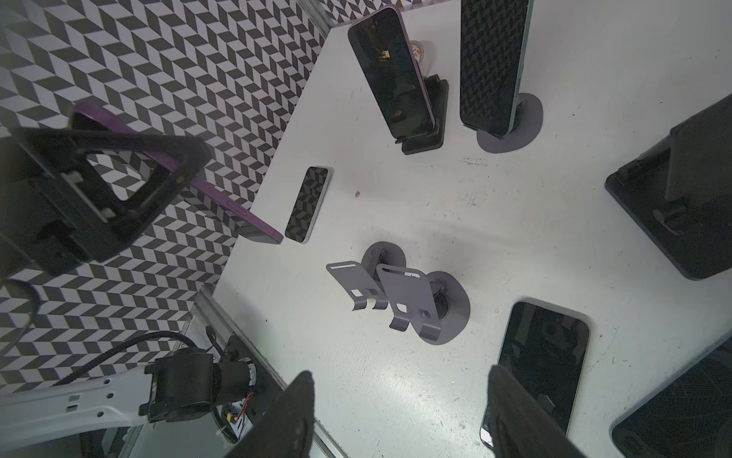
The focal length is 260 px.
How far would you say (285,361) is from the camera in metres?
0.437

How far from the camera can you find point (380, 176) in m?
0.437

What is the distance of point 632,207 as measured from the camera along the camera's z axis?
0.249m

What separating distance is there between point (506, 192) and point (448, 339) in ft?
0.616

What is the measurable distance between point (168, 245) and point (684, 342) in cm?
84.3

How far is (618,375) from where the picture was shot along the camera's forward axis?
229mm

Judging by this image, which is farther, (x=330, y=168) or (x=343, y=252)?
(x=330, y=168)

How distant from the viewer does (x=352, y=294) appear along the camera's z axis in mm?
359

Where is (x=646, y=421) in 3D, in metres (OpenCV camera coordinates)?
(0.211, 0.140, 0.208)

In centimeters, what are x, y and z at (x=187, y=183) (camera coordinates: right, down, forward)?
(-14.3, -3.8, 17.8)

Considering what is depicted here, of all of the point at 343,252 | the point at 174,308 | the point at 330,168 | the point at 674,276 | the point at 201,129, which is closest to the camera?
the point at 674,276

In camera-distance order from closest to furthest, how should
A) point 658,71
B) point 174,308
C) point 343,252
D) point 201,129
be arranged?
point 658,71
point 343,252
point 201,129
point 174,308

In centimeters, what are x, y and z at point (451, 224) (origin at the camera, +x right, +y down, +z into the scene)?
(8.5, -2.0, 34.8)

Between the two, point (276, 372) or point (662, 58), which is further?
point (276, 372)

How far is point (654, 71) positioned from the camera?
10.96 inches

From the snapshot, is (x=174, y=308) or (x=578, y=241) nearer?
(x=578, y=241)

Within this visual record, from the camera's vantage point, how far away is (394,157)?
0.432 metres

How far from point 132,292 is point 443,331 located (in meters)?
0.670

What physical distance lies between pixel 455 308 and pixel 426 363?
0.240ft

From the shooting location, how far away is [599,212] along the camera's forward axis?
269 mm

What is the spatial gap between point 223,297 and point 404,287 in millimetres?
527

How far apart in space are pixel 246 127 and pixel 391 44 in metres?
0.493

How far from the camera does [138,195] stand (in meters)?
0.166
